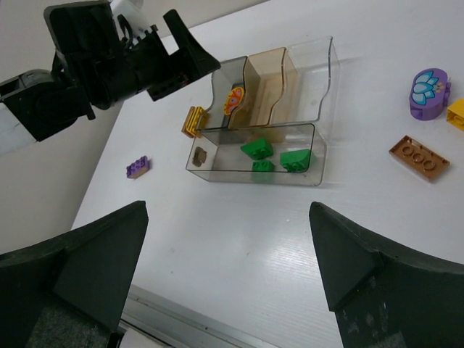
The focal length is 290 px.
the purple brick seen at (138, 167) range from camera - 67 cm
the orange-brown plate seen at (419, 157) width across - 3 cm
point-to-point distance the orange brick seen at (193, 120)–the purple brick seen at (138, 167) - 18 cm
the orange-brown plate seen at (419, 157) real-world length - 7 cm
